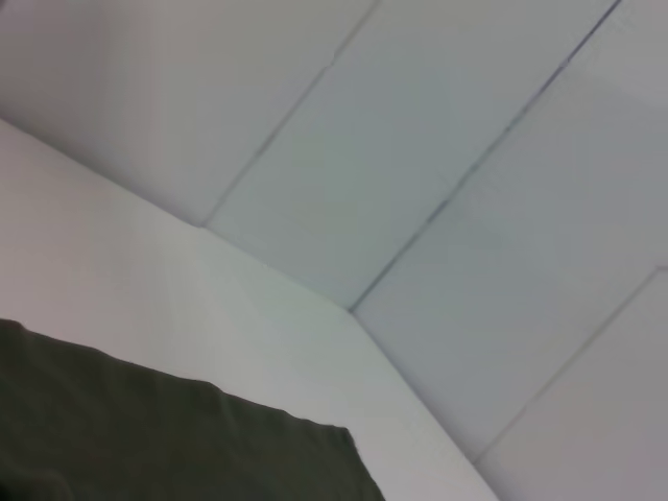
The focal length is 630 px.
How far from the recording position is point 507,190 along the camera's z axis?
116.5 cm

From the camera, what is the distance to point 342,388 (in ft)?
2.796

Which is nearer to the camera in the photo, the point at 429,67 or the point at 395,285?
the point at 429,67

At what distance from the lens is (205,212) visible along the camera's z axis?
101.4 cm

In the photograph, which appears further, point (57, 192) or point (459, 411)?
point (459, 411)

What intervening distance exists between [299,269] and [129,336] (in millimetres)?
618

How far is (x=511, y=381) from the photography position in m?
1.033

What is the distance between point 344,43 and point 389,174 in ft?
0.871

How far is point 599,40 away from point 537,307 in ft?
1.641

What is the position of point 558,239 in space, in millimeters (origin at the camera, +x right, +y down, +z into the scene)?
(388, -26, 1071)

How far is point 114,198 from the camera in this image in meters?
0.844

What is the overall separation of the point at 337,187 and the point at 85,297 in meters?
0.615

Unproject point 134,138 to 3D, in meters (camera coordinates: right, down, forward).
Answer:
(-0.271, -0.165, 0.900)

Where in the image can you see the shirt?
(157, 438)

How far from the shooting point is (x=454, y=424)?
106.6cm

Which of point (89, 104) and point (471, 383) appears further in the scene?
point (471, 383)

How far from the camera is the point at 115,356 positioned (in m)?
0.514

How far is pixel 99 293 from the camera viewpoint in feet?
1.938
